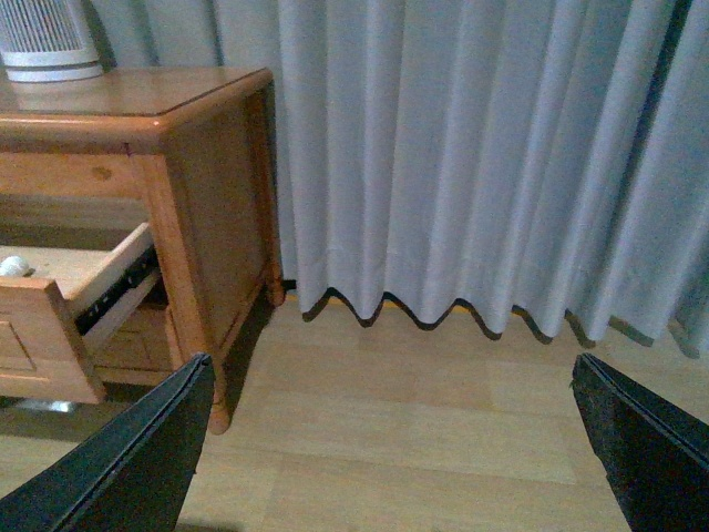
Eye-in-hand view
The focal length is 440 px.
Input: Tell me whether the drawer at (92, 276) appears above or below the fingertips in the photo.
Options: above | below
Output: above
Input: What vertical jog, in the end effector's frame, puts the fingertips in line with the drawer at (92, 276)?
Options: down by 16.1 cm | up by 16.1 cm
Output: down by 16.1 cm
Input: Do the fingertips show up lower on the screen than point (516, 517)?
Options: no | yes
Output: no
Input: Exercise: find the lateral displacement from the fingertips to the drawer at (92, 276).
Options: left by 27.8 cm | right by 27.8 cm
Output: left by 27.8 cm
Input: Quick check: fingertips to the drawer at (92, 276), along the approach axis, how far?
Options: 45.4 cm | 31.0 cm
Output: 31.0 cm
